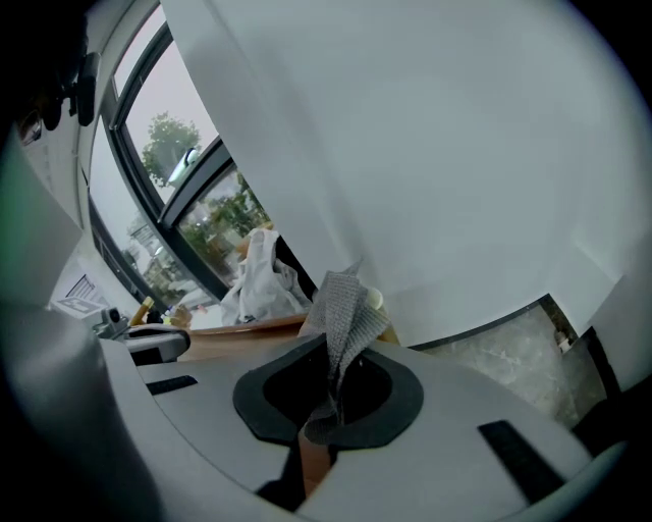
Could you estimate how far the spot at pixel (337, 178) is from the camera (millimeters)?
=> 234
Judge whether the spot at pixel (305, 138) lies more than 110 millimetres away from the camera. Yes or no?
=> Yes.
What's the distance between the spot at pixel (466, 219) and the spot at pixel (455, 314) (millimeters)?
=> 347
